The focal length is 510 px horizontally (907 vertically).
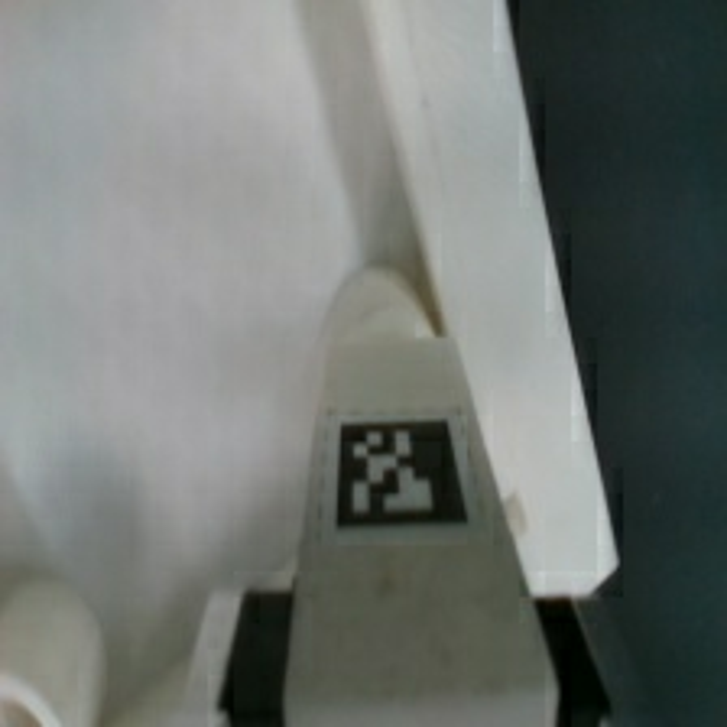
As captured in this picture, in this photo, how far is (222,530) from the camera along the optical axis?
160 mm

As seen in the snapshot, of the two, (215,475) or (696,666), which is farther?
(696,666)

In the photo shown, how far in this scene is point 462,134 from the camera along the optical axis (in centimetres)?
11.7

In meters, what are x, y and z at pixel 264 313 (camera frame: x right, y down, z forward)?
(-0.030, -0.007, 0.149)

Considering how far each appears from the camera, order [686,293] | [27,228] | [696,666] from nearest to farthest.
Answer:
1. [27,228]
2. [686,293]
3. [696,666]

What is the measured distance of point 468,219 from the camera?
121mm

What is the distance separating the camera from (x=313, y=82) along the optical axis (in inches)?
5.46

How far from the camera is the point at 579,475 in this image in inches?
5.32

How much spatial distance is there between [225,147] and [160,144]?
17 mm

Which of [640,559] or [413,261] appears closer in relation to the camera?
[413,261]

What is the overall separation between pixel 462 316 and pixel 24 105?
117mm

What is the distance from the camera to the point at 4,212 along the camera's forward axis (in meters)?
0.138

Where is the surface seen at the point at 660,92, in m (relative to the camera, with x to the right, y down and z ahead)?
(0.084, -0.043, 0.148)

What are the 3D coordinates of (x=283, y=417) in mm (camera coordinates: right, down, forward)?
(-26, 10, 155)

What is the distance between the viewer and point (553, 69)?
5.69 inches

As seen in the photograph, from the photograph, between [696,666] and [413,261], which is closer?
[413,261]

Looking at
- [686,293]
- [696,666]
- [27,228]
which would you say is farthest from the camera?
[696,666]

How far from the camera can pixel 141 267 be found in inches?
5.66

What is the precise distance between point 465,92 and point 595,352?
74 mm

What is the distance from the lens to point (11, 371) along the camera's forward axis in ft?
0.478

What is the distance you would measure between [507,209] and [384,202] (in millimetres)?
38

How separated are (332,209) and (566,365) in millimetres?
67
